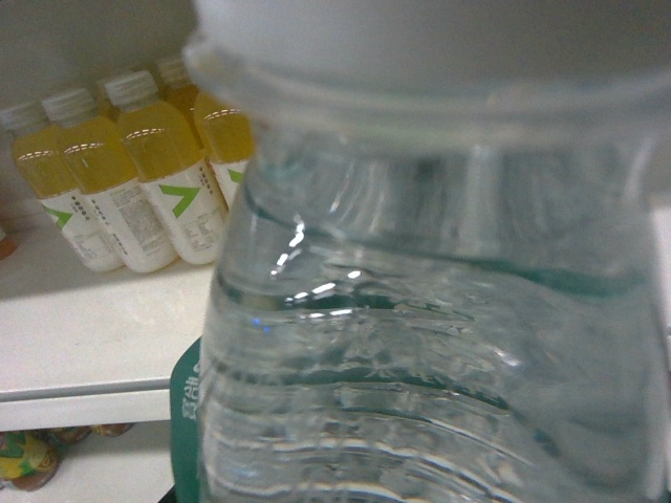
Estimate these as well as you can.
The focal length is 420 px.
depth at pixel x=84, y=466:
65 cm.
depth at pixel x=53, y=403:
34 cm.
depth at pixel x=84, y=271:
50 cm.
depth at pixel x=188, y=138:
38 cm.
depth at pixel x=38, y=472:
62 cm.
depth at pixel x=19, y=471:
61 cm.
